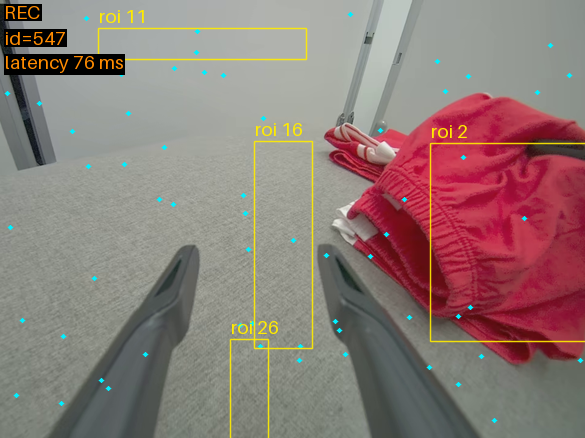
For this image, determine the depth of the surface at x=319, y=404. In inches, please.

Looks like 5.1 inches.

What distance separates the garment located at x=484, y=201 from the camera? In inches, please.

It's about 7.3 inches away.

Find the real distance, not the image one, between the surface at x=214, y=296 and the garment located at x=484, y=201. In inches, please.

6.5 inches

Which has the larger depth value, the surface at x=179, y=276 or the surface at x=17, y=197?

Probably the surface at x=17, y=197.

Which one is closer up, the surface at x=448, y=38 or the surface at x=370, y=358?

It looks like the surface at x=370, y=358 is nearer.

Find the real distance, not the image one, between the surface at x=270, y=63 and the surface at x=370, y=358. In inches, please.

Straight line: 30.6 inches.

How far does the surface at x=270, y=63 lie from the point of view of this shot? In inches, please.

Maybe 28.5 inches.

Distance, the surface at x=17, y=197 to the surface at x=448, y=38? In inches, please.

My estimate is 36.2 inches.

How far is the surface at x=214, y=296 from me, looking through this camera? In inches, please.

6.2 inches.

